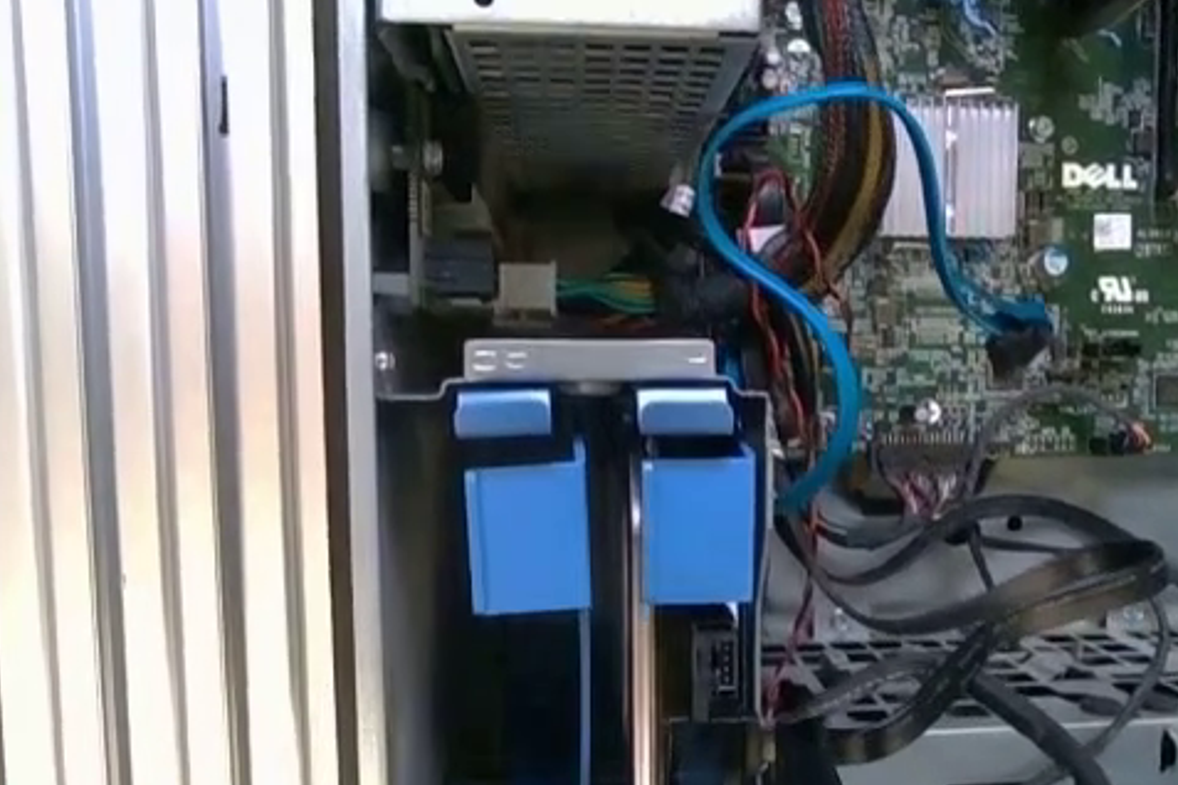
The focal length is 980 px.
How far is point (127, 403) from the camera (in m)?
0.310
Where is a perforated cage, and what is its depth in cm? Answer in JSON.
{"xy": [596, 107], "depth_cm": 20.1}
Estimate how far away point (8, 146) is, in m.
0.301
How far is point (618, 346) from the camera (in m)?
0.171
